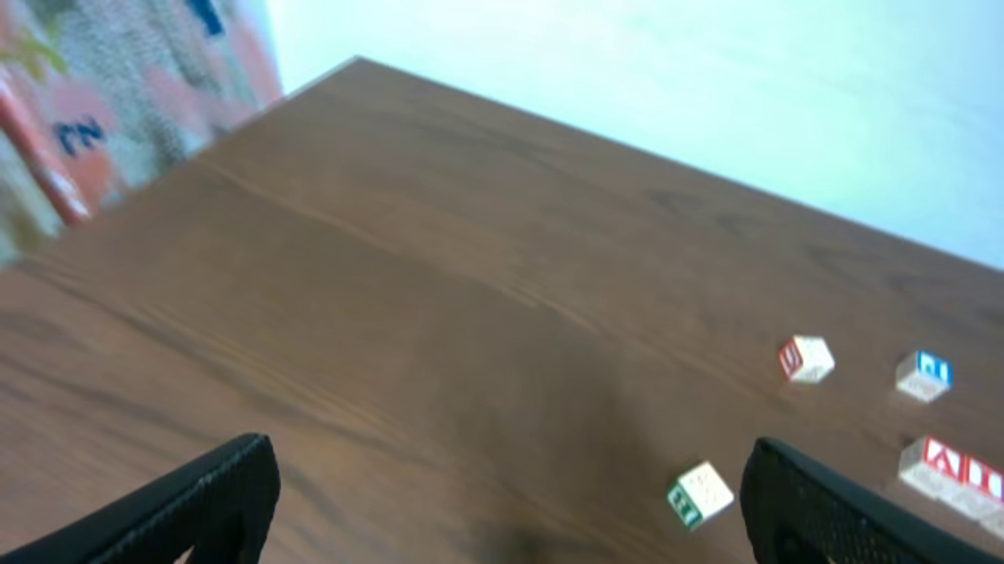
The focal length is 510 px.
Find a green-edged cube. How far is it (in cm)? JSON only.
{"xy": [698, 495], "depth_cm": 35.5}
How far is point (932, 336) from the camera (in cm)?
53.6
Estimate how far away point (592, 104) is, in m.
0.750
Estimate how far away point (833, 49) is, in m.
0.590
